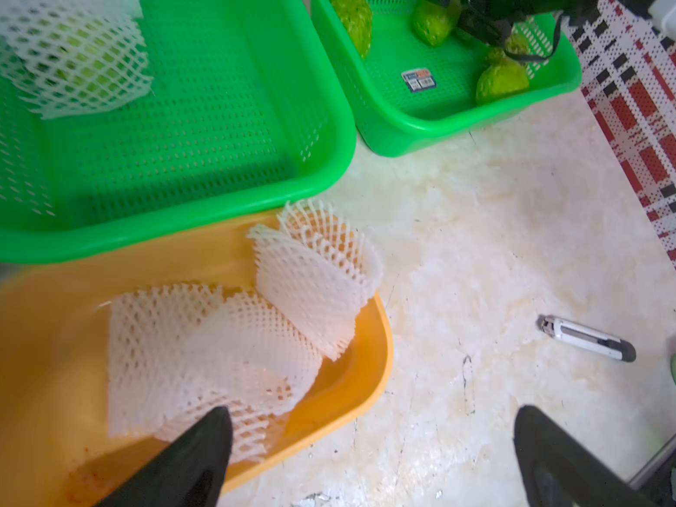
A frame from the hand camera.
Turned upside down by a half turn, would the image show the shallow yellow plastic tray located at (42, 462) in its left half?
no

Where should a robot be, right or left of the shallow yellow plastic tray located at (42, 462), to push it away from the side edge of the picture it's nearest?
left

